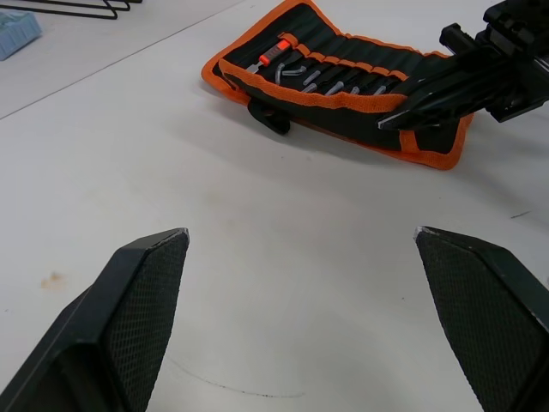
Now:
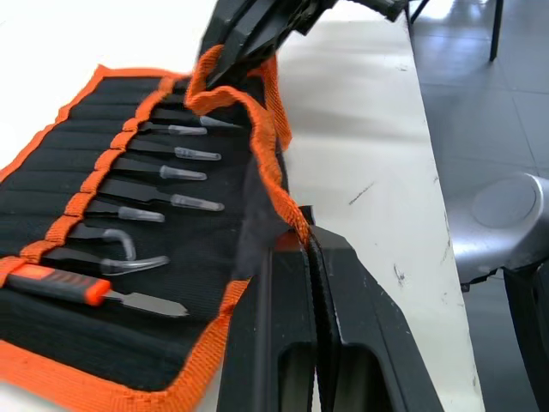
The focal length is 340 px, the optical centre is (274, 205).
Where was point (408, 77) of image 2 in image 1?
out of view
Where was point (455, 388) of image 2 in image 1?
out of view
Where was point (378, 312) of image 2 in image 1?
on the gripper
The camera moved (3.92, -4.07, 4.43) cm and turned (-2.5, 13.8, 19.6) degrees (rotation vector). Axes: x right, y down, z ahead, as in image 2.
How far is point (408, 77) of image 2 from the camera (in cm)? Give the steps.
Same point in image 1: out of view, so can't triangulate
Depth by eye ≈ 24.9 cm
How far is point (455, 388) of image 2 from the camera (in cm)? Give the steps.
Same point in image 1: out of view, so can't triangulate
Depth by eye ≈ 12.1 cm
